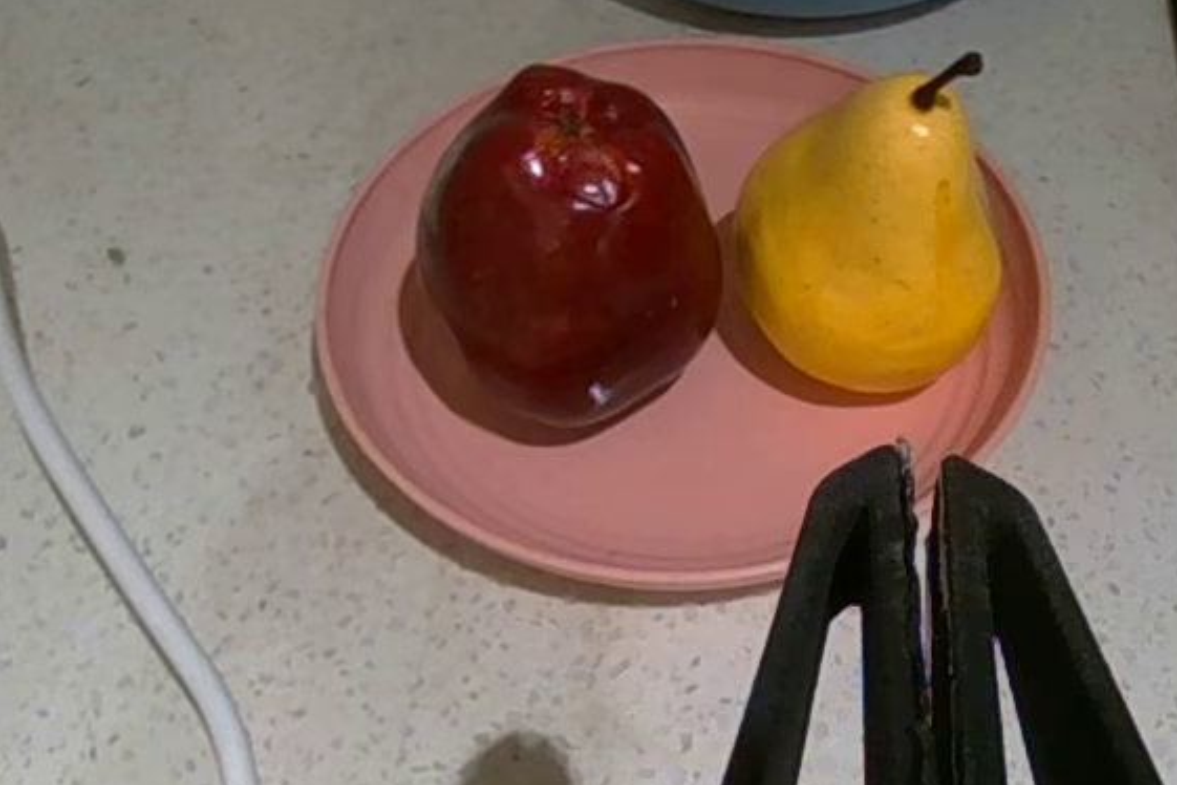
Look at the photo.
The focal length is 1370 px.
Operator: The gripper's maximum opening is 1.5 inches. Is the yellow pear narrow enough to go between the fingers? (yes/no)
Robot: No.
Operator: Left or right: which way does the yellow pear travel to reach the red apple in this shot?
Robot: left
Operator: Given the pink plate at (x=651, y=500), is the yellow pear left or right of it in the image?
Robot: right
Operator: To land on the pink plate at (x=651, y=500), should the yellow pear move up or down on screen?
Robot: down
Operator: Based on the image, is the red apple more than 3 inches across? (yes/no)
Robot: No.
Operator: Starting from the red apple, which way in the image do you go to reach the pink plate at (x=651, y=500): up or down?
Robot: down
